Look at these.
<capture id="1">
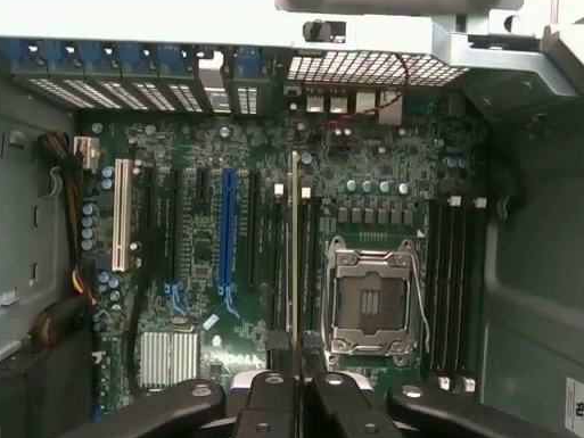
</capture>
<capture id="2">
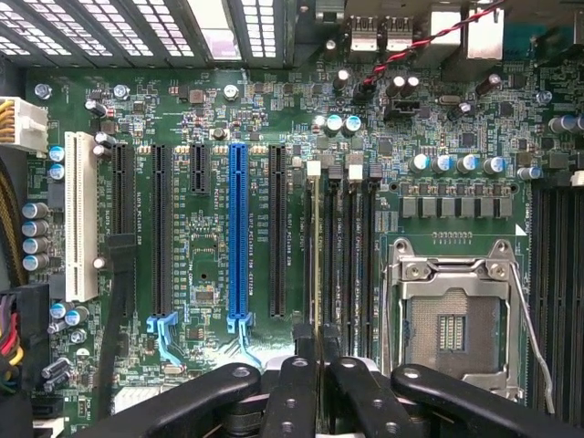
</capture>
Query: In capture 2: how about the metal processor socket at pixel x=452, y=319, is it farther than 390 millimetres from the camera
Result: No.
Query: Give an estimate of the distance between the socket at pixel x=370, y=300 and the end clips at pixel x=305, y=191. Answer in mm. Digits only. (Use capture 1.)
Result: 103
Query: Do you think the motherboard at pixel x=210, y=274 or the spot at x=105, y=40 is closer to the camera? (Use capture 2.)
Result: spot at x=105, y=40
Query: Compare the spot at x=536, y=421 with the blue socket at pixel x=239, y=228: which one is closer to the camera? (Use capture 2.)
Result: spot at x=536, y=421
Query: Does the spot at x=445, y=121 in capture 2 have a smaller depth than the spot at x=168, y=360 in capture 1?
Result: Yes.
